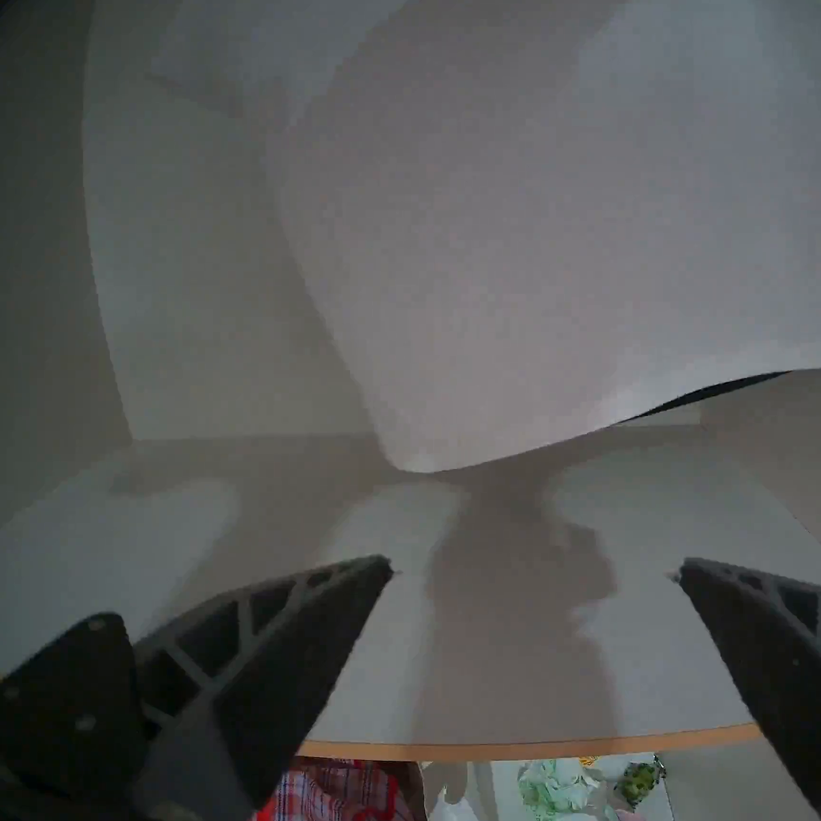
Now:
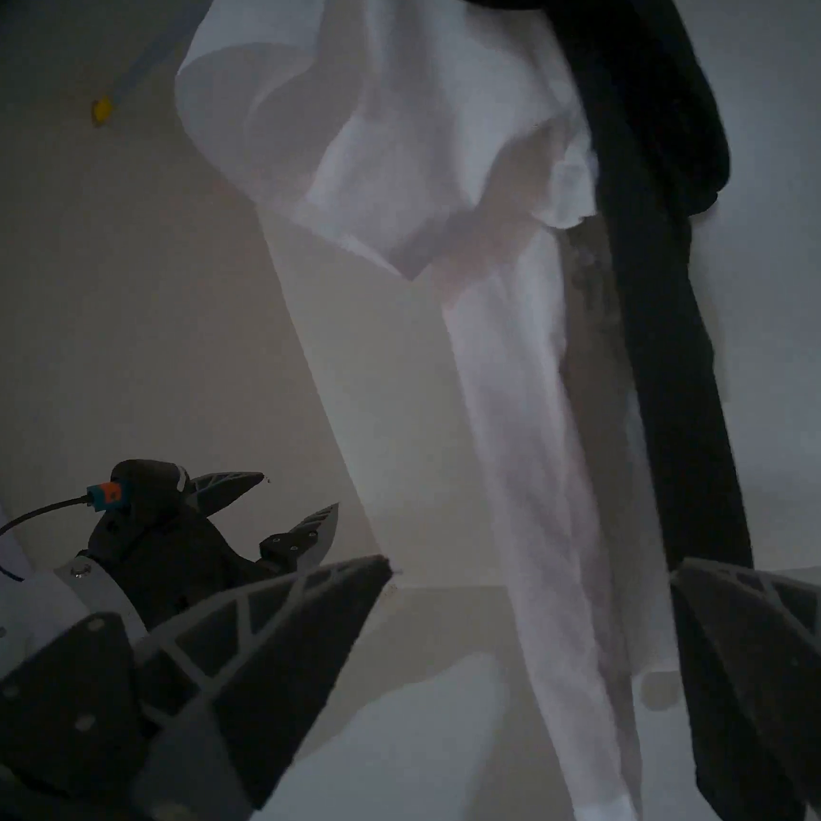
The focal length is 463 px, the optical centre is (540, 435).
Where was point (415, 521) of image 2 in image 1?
[155, 348]
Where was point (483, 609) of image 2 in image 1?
[221, 452]
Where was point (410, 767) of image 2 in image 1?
[98, 576]
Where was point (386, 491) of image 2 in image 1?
[126, 308]
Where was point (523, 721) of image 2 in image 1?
[239, 534]
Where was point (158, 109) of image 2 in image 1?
out of view
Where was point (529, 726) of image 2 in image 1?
[245, 537]
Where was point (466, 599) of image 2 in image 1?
[203, 445]
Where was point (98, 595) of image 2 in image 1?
out of view
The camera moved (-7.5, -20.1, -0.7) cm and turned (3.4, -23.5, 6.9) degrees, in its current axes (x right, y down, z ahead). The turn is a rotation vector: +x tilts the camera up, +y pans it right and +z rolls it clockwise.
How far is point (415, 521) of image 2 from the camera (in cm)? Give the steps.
In image 1: (155, 348)
Lens distortion: too large to triangulate
Estimated depth ≈ 88.0 cm
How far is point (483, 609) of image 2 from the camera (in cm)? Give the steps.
In image 1: (221, 452)
Lens distortion: too large to triangulate
Estimated depth ≈ 82.3 cm
